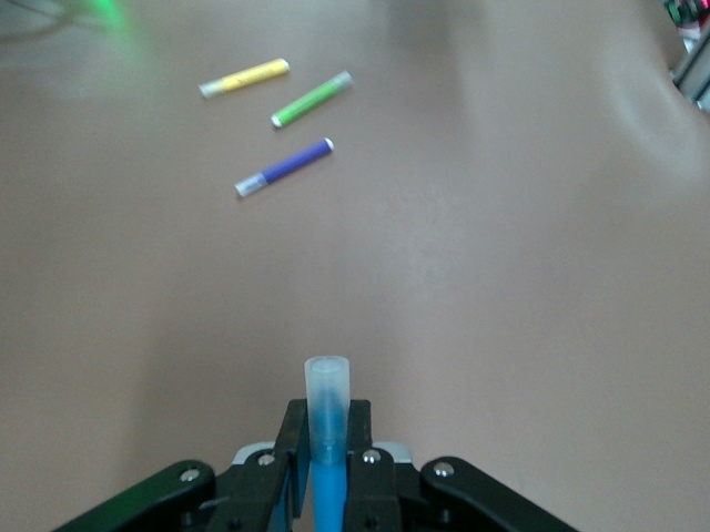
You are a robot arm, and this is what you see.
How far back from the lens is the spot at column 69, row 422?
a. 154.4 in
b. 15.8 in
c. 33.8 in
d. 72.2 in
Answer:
b
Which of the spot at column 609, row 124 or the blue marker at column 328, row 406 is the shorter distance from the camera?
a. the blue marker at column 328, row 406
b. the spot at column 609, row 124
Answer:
a
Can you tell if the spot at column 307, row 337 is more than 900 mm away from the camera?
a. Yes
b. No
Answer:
b
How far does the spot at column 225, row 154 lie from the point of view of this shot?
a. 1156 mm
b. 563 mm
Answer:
b
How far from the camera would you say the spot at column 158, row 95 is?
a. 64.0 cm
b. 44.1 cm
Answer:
a
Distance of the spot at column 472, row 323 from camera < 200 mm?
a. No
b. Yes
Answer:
a
